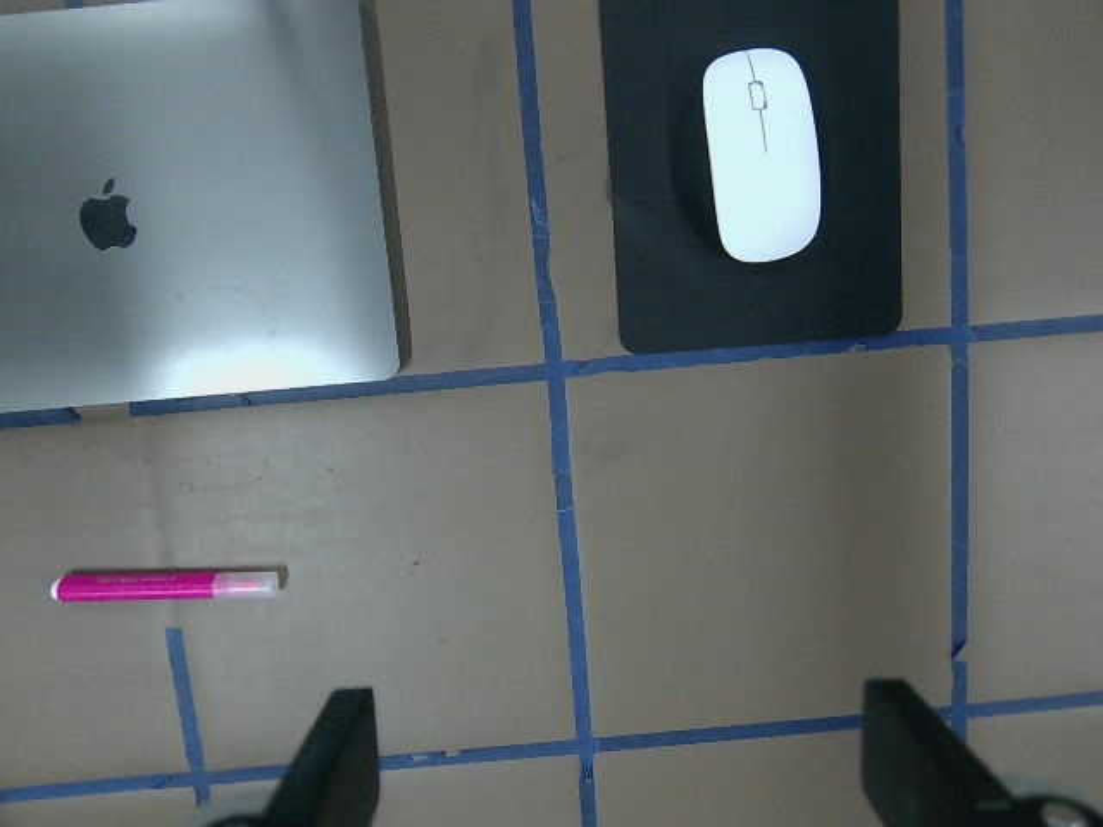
What would you say the width of the mouse is (centimetres)? Just the number.
Answer:
6
How far away from the viewer does the mouse sit (centimetres)? Just the number.
Answer:
43
Tell me the actual length of the mouse. Answer in centimetres. Just the number.
Answer:
11
